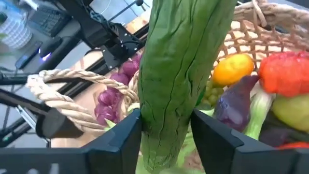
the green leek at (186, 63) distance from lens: 7 centimetres
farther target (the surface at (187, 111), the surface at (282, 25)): the surface at (282, 25)
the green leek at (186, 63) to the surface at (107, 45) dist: 49 centimetres
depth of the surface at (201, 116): 9 centimetres
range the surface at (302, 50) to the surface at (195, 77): 25 centimetres
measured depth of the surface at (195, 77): 8 centimetres
